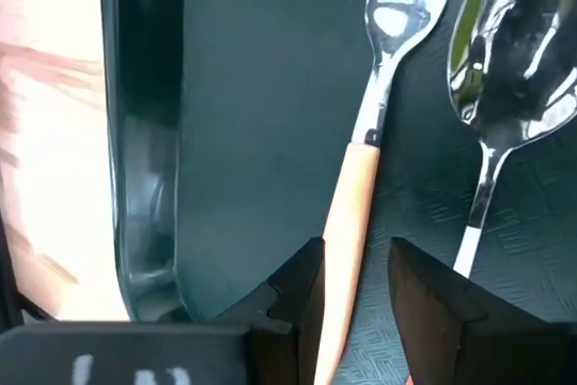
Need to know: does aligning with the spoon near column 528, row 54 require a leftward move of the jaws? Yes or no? no
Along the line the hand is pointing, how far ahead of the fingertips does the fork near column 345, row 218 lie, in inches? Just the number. 0.4
